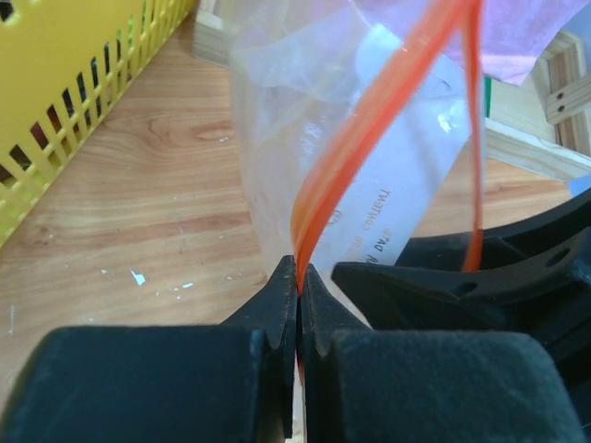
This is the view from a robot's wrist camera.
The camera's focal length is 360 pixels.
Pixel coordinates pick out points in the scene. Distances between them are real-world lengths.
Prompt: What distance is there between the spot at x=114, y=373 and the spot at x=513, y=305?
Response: 11.3cm

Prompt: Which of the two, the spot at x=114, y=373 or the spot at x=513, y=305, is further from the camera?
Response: the spot at x=513, y=305

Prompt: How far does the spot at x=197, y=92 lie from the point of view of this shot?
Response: 38.2cm

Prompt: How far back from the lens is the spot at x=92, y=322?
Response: 29.9cm

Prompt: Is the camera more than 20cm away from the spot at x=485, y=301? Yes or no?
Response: no

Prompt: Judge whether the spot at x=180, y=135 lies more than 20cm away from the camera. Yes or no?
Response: yes

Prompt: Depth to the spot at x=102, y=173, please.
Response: 33.0cm

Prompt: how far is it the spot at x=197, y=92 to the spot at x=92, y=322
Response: 24.2cm

